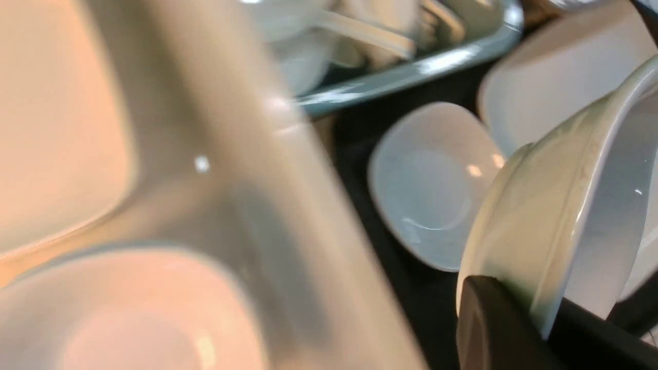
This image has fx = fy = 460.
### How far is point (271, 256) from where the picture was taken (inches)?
Around 13.7 in.

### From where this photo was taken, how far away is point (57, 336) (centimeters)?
Around 20.2 cm.

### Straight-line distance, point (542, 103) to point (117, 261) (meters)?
Around 0.397 m.

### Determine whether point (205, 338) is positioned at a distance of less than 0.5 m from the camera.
Yes.

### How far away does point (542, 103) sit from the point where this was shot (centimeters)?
Around 44.3 cm.

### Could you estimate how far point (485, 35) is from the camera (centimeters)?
Around 35.4 cm.

